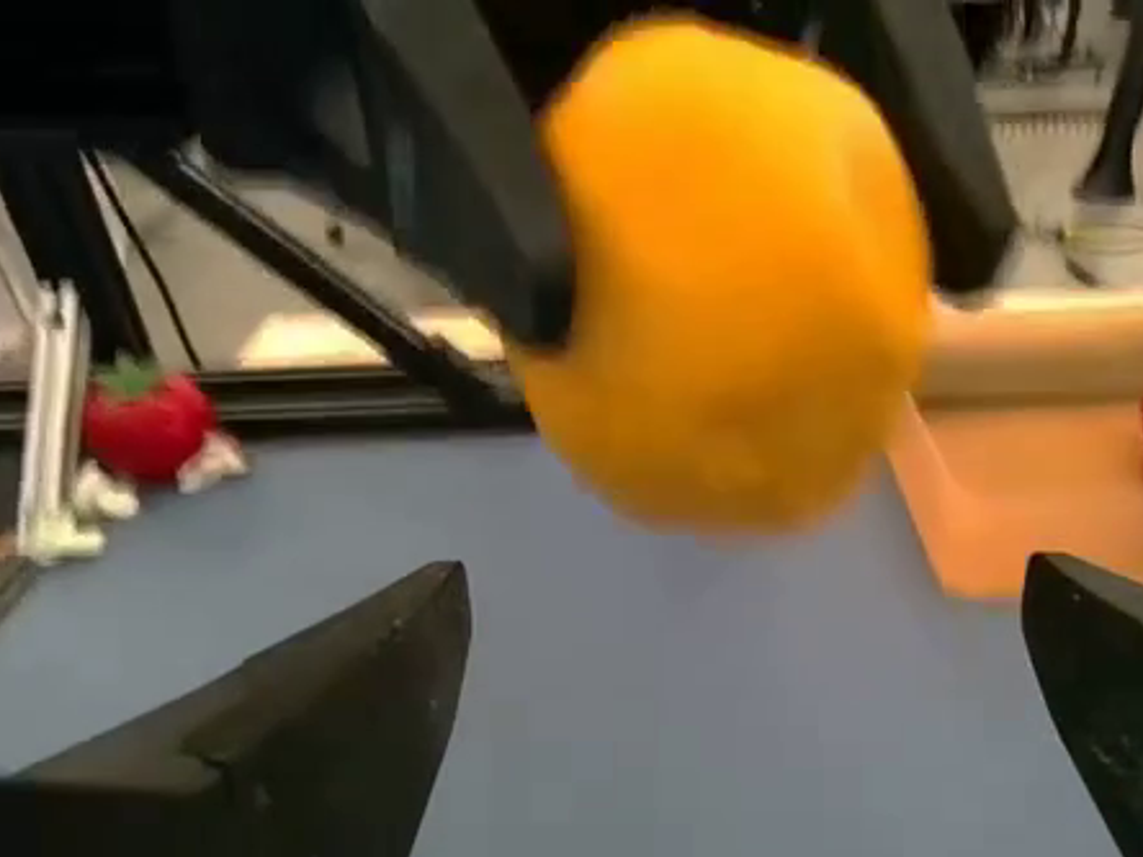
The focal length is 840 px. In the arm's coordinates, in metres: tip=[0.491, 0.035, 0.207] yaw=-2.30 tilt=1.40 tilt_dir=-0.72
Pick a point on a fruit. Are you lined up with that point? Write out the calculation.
Fruit: pixel (729, 271)
Going straight down, the gripper lands at: (734, 605)
Error right in the image ≈ -0.003 m
Error up in the image ≈ -0.008 m, ignoring height (the point only appears above the landing spot because of the viewpoint)
Image right, in the arm's axes = (cos(yaw), sin(yaw)) = (cos(-2.30), sin(-2.30)) = (-0.666, -0.746)
Image up, in the arm's axes = (-sin(yaw), cos(yaw)) = (0.746, -0.666)
Move = error right · image right + error up · image up = -0.003 · (-0.666, -0.746) + (-0.008) · (0.746, -0.666) = (-0.004, 0.008) m
Goal = tip + move = (0.491, 0.035) + (-0.004, 0.008) = (0.487, 0.043) m
Distance to move = √((-0.004)² + 0.008²) = 0.009 m
Lined up (within 0.02 m)? 0.009 < 0.02, so yes
